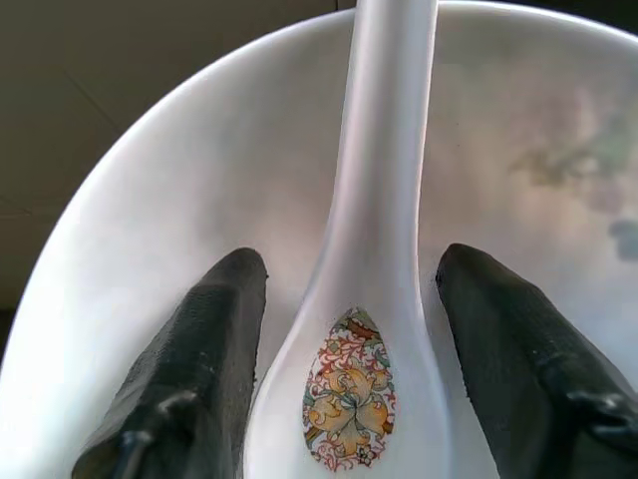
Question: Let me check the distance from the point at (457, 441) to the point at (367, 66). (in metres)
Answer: about 0.082 metres

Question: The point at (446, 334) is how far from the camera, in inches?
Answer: about 3.5 inches

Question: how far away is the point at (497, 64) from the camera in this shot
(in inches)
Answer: about 3.7 inches

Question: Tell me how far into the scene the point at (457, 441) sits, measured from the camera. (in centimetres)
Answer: about 8.8 centimetres

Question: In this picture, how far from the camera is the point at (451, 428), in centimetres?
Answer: about 8.9 centimetres

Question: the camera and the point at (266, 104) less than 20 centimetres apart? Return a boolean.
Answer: true

